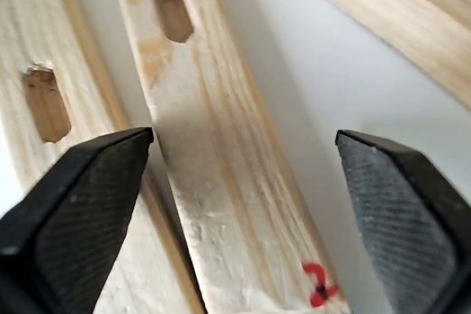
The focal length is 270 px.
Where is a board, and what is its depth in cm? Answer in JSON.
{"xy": [257, 251], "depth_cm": 8.4}
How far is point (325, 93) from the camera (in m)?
0.111
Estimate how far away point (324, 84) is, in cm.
11.3
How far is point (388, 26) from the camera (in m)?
0.110
